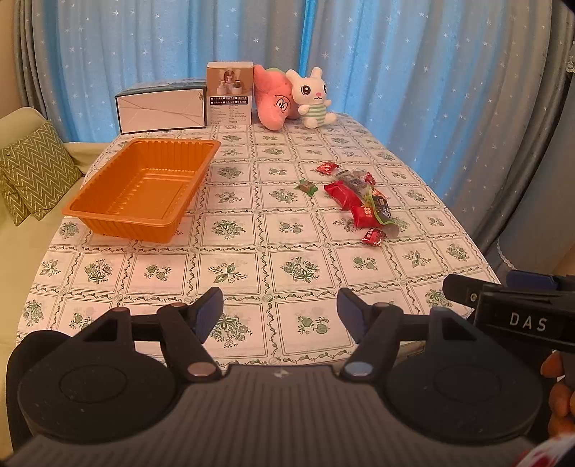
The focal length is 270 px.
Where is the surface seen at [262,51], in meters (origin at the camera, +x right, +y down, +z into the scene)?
(-0.064, -0.645, 0.835)

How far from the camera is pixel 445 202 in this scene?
1207mm

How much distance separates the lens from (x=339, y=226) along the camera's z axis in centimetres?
44.7

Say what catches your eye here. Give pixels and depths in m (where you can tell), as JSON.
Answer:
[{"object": "pink plush", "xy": [273, 104], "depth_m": 0.720}, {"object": "green cushion", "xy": [32, 176]}, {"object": "white box", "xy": [162, 110], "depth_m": 0.659}, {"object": "white bunny plush", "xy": [311, 97], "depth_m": 0.704}, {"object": "smaller carton", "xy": [230, 95], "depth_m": 0.691}, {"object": "empty orange tray", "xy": [144, 189], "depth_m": 0.485}]

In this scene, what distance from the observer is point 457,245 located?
1.412 feet

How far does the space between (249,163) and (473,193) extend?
1.135m

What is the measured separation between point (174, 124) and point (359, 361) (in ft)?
2.573

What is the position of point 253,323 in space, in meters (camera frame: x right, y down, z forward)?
(-0.032, 0.115, 0.305)

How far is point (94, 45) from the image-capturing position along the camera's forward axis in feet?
2.601

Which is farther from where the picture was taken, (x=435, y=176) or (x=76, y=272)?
(x=435, y=176)

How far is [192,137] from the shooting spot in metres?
0.671

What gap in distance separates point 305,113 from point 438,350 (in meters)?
0.765

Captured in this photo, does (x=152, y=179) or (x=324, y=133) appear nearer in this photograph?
(x=152, y=179)

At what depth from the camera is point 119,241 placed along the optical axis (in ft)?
1.227

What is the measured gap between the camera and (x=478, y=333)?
0.064m

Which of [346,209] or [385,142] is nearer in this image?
[346,209]

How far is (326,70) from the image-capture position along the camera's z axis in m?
0.834

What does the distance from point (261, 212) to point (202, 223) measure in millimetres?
103
